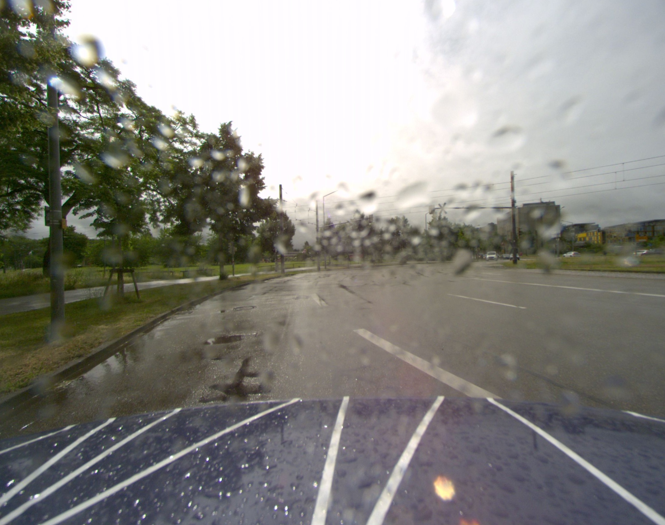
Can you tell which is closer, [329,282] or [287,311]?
[287,311]

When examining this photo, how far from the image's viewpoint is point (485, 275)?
54.5 ft

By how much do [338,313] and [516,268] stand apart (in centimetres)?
1971

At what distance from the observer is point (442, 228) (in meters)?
57.0

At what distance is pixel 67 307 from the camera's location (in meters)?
10.9

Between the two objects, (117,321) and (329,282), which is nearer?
(117,321)

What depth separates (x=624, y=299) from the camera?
300 inches

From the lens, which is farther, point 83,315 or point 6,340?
point 83,315

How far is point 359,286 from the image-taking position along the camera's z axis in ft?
48.4

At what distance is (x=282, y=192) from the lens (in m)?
27.0

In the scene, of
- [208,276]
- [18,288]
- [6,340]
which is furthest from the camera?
[208,276]

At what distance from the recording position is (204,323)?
770cm

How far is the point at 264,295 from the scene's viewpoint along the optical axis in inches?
502

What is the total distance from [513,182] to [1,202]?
39.3 m

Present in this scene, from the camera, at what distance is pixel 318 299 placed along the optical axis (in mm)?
10570

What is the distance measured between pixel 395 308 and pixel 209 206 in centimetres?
1753

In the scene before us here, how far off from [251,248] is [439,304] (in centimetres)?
6499

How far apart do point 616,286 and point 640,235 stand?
68.1 meters

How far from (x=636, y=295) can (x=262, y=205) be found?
63.3 feet

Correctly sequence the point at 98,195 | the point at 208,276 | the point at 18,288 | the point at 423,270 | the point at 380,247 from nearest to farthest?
the point at 98,195
the point at 18,288
the point at 423,270
the point at 208,276
the point at 380,247

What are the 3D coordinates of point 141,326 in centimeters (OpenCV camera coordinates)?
(-464, 157, 717)

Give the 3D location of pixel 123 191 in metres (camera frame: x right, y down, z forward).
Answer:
(-6.91, -2.36, 9.67)

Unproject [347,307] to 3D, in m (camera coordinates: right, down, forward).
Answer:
(0.51, 1.42, 8.94)
